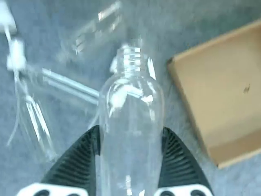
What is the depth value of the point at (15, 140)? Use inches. 10.4 inches
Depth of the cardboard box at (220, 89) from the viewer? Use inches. 10.3 inches
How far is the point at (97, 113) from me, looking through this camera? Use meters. 0.263 meters
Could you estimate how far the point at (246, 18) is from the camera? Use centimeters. 26.1 centimeters
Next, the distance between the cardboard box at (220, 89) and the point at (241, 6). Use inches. 4.7 inches
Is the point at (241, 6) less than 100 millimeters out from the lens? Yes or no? No
